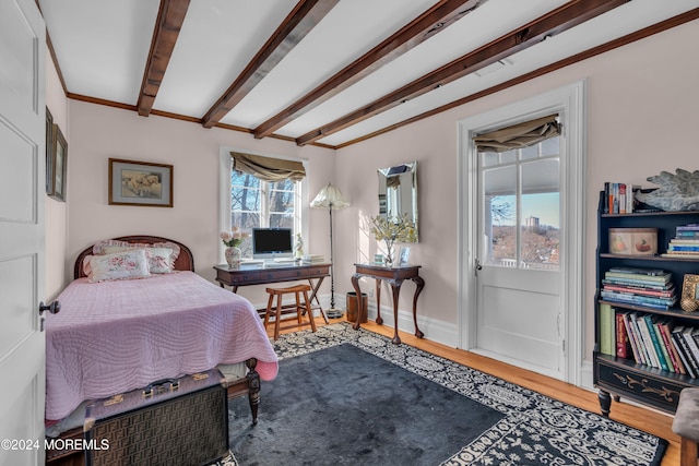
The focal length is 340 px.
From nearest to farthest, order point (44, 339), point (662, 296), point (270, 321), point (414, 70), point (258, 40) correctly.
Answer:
1. point (44, 339)
2. point (662, 296)
3. point (258, 40)
4. point (414, 70)
5. point (270, 321)

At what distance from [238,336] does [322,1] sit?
2.00 meters

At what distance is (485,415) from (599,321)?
993 millimetres

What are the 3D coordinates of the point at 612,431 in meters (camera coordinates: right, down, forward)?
(1.56, 1.18, 2.03)

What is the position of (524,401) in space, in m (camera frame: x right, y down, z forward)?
(1.23, 1.18, 2.39)

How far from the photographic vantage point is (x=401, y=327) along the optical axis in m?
4.15

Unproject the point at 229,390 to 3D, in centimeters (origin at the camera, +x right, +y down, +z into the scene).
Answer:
(-74, 97, 211)

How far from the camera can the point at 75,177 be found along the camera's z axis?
342 cm

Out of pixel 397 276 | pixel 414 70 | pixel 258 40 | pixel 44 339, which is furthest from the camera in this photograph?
pixel 397 276

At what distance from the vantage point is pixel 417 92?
10.1 ft

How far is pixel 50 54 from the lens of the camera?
2514 millimetres

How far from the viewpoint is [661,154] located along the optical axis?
2240mm

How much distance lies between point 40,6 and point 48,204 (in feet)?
4.34

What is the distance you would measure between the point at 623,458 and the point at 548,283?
1358 mm

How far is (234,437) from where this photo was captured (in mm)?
2021

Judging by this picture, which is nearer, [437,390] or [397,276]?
[437,390]

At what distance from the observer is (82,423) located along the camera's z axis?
1635 mm

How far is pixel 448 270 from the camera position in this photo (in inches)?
142

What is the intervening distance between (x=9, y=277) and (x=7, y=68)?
631mm

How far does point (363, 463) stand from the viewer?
1797 millimetres

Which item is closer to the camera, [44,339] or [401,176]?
[44,339]

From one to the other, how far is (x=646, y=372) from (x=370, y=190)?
3276 mm

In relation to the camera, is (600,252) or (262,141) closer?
(600,252)
